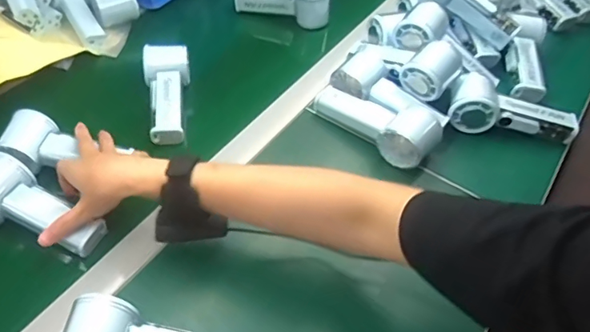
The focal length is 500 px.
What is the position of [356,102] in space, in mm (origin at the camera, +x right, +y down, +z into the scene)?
(77, -80, 630)

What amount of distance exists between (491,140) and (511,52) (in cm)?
15.7

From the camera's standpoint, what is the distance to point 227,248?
561 millimetres

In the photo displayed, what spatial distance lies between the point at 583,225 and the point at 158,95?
1.604 feet

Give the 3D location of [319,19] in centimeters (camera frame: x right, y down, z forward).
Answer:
(4.0, -23.7, 79.5)

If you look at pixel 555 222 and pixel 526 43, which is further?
pixel 526 43

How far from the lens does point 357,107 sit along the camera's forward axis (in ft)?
2.052

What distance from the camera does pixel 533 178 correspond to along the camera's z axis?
677 millimetres

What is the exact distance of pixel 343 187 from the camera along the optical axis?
0.419 meters

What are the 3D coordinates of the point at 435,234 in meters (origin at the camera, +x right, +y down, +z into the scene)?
(0.099, 0.048, 0.363)

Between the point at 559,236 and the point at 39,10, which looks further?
the point at 39,10

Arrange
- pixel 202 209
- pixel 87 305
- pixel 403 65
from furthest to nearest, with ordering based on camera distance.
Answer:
pixel 403 65 > pixel 202 209 > pixel 87 305

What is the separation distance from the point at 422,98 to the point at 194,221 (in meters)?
0.345

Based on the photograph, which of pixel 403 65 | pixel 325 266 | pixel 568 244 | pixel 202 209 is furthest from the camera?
pixel 403 65

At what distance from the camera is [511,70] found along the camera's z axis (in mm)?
726

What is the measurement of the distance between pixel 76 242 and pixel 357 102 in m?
0.366

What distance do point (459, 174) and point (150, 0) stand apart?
0.552m

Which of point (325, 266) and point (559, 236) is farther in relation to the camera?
point (325, 266)

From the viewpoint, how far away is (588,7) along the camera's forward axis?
852 millimetres

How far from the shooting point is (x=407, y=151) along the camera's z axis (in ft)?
1.906

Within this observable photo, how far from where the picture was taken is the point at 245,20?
842 mm

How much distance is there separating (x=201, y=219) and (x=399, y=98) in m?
0.314

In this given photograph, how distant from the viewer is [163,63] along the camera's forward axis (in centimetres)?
64.7
